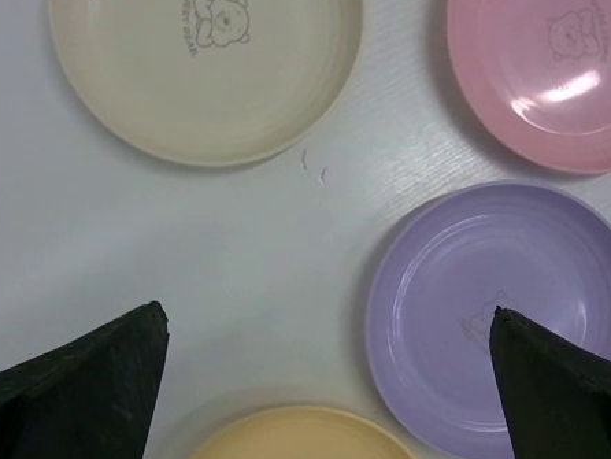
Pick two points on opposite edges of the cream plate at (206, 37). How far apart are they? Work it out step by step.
True span ≈ 19.8 cm
Edge pixels: (55, 45), (359, 45)
Span in pixels = 359 − 55 = 304 px
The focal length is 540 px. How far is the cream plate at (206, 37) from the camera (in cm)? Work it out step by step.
Distance = focal length × true span ÷ span in pixels = 540 × 19.8 ÷ 304 = 35.2 cm
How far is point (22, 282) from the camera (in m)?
0.36
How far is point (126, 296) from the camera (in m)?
0.37
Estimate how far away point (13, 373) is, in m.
0.10
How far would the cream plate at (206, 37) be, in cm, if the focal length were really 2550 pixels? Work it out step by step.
Distance = focal length × true span ÷ span in pixels = 2550 × 19.8 ÷ 304 = 166.1 cm
